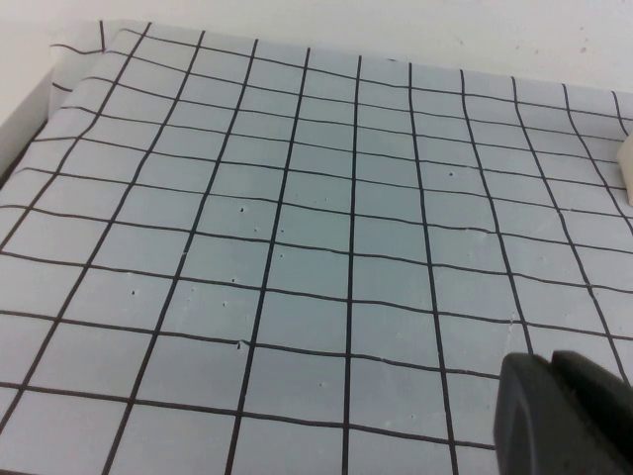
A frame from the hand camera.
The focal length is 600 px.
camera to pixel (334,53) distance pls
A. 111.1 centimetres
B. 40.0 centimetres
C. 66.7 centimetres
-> C
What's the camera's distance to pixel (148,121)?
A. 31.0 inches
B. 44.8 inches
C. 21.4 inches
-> C
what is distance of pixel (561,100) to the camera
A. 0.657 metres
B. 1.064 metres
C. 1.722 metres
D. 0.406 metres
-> A
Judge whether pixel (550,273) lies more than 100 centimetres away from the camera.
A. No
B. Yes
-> A
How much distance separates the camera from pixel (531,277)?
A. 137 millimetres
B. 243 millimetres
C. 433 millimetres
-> C
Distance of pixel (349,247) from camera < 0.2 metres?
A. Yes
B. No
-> B
